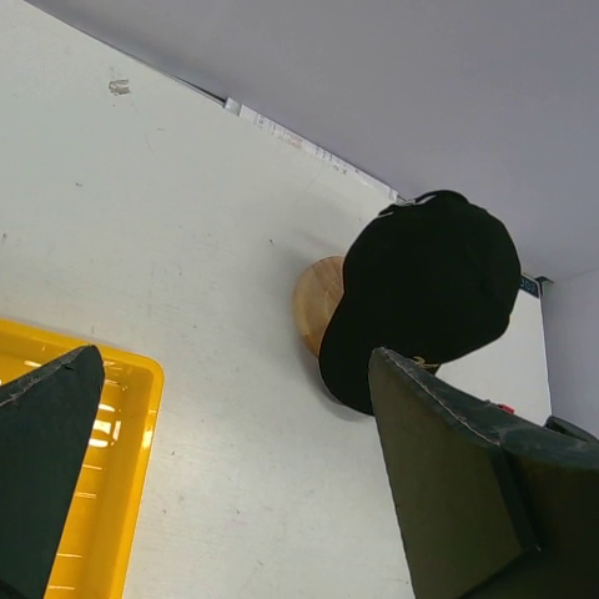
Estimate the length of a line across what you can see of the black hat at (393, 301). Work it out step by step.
True span ≈ 22.7 cm
Edge pixels: (321, 345), (508, 233)
Span in pixels = √((508 − 321)² + (345 − 233)²) = 218 px
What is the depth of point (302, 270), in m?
0.66
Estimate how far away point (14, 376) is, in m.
0.45
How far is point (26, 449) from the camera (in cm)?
10.2
